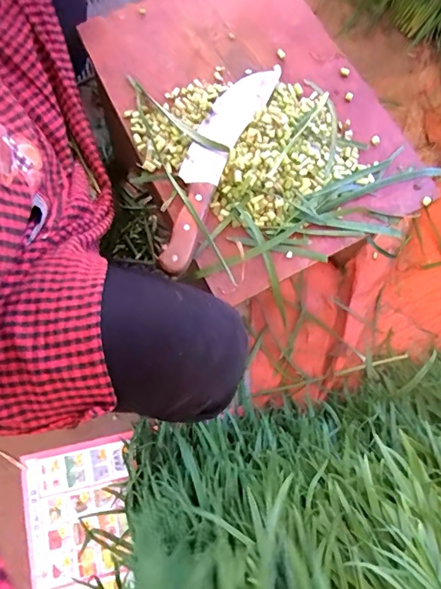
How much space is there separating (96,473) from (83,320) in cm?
47.7

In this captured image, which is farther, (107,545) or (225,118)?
(107,545)

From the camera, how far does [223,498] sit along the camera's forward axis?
0.576 meters

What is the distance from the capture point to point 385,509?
472mm

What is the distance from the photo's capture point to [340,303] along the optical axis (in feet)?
2.705

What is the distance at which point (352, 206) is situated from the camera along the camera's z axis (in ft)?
1.848

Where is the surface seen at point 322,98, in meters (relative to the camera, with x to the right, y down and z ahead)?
(0.136, -0.260, 0.590)

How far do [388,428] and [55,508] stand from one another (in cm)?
55.4

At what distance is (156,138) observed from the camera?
56.1 cm

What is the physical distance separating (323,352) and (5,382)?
1.838 feet

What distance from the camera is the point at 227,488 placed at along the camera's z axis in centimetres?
58.4

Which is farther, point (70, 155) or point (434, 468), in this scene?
point (70, 155)

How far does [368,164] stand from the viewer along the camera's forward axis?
0.578m

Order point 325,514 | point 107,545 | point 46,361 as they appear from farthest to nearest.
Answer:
point 107,545 > point 325,514 > point 46,361

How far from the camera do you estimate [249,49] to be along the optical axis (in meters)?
0.625

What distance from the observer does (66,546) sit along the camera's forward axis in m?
0.730

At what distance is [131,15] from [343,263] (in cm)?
54.7

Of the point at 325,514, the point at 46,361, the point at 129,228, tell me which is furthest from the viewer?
the point at 129,228

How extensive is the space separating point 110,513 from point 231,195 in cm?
56.8

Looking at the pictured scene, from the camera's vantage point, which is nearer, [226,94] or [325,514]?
[325,514]

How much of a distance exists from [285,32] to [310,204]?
10.87 inches

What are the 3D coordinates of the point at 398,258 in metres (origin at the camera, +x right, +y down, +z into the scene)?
(0.356, -0.072, 0.891)

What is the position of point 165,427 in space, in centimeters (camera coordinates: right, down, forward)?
(-9.3, 22.6, 75.9)
